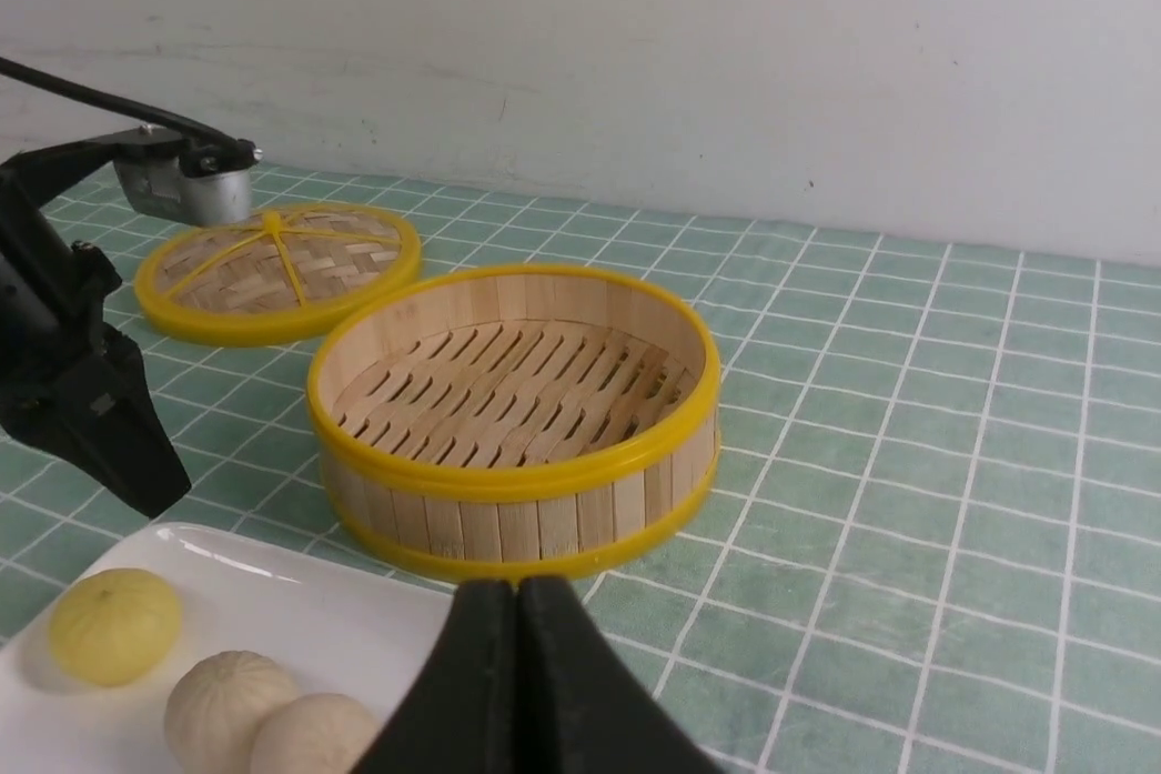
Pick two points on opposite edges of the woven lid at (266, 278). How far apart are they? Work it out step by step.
True span ~ 21.4 cm
Opposite edges: (143, 311), (418, 238)
Span in the image = sqrt((418 - 143)**2 + (311 - 238)**2) = 285 px
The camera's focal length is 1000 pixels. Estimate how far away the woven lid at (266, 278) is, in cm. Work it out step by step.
Depth = focal length * true span / span in the image = 1000 * 21.4 / 285 = 75.1 cm
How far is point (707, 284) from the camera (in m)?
0.739
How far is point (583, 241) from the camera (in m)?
0.826
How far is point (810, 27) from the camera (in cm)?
71.8
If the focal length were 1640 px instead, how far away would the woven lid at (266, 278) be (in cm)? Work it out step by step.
Depth = focal length * true span / span in the image = 1640 * 21.4 / 285 = 123.1 cm
